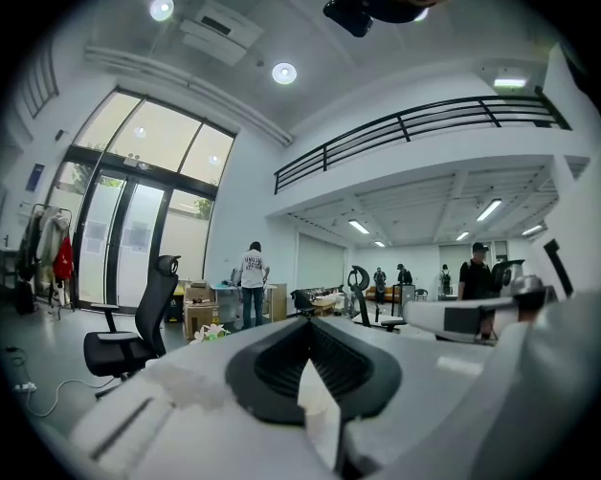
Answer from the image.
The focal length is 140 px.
Checking: how far is the spot at pixel (411,286) from my camera right now? I need it in m. Roughly is fine.
3.1
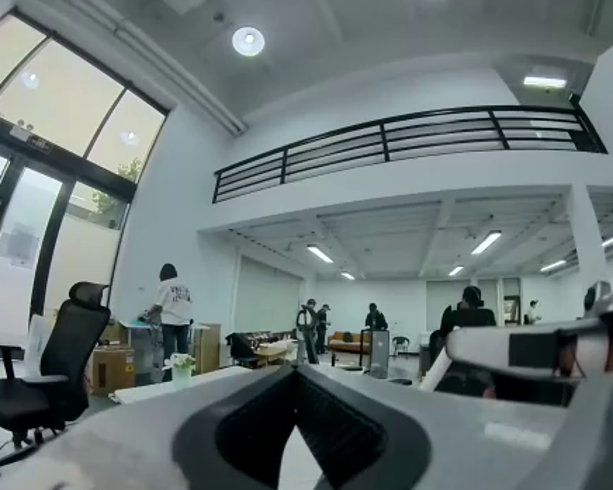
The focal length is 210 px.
Checking: how far is the spot at pixel (259,240) from my camera right now? I need it in m. Roughly is fine.
4.7
